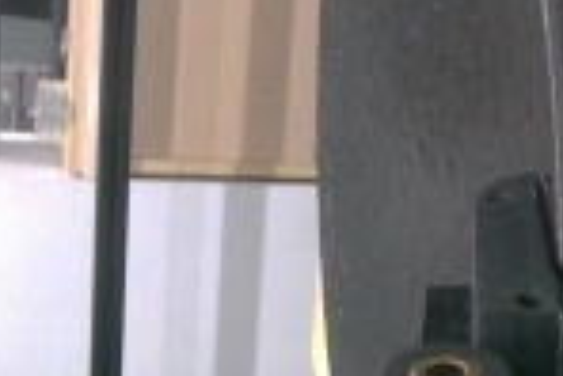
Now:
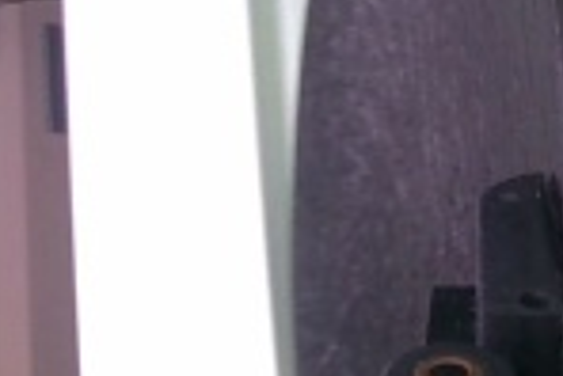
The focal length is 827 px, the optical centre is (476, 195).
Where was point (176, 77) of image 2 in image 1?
out of view
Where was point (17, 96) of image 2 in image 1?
out of view
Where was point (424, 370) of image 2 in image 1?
on the gripper
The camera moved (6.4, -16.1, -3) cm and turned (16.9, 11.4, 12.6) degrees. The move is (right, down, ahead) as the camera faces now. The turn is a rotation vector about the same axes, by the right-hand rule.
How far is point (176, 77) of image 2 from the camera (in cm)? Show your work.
Match in image 1: out of view, so can't triangulate
Depth by eye ≈ 39.3 cm
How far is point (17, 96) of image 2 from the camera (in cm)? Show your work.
Match in image 1: out of view, so can't triangulate
Depth by eye ≈ 152.2 cm
